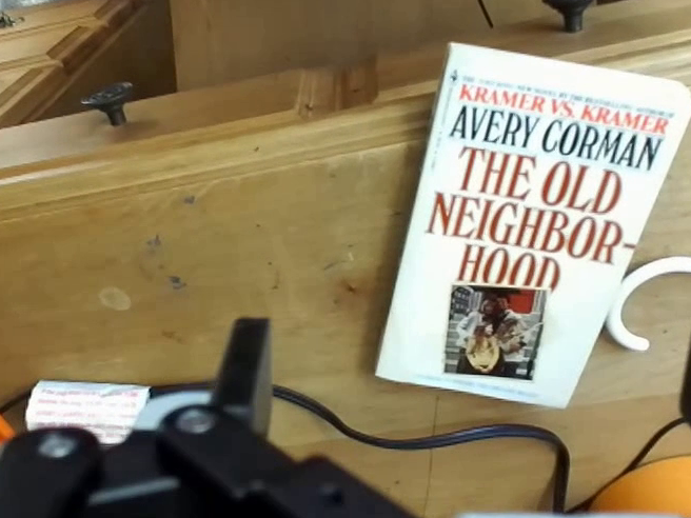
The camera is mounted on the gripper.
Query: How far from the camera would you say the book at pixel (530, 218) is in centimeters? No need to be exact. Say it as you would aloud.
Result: Thirty-six centimetres.
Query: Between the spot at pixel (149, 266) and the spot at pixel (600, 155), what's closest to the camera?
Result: The spot at pixel (600, 155).
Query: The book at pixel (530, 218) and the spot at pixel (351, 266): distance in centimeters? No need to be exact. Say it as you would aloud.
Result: Nine centimetres.
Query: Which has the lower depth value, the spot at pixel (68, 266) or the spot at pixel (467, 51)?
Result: The spot at pixel (467, 51).
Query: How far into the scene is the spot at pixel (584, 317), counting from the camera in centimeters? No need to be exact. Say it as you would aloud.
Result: Thirty-nine centimetres.
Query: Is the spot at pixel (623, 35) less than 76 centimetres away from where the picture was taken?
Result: Yes.
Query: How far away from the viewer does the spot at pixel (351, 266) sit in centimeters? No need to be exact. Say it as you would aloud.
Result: Forty centimetres.
